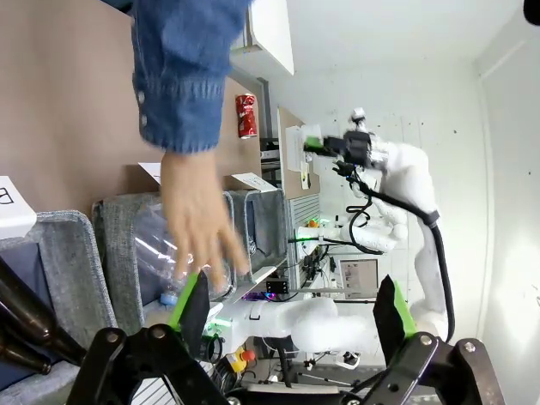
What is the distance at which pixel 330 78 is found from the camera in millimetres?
2518

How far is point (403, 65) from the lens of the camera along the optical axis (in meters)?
2.289

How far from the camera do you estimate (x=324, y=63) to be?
2.410 meters

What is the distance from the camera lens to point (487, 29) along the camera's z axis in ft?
5.021

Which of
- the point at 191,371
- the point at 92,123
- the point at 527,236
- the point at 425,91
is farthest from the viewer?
the point at 425,91

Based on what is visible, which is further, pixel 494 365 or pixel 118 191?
pixel 494 365

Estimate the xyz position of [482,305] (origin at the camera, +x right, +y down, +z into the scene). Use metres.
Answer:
(1.852, 0.880, 2.155)

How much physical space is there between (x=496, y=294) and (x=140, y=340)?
2.749 meters

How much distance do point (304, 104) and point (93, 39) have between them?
2.397 m

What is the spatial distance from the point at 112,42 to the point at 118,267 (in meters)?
0.347

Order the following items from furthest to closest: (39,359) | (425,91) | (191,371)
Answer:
(425,91), (39,359), (191,371)

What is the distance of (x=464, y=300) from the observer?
2.224 meters

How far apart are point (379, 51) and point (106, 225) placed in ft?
7.936

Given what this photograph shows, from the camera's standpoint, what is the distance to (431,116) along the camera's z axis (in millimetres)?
2243

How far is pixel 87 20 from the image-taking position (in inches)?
13.68

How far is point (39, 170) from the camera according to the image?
29.8cm

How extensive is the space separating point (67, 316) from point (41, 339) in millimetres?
57

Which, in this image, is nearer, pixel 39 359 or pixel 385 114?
pixel 39 359

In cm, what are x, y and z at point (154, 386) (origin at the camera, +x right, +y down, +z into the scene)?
(-21.4, 33.1, 46.7)

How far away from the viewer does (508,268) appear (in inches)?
71.37

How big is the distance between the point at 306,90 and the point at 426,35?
113.5cm

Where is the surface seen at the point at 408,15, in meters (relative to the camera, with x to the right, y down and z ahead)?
(0.877, -1.219, 1.613)
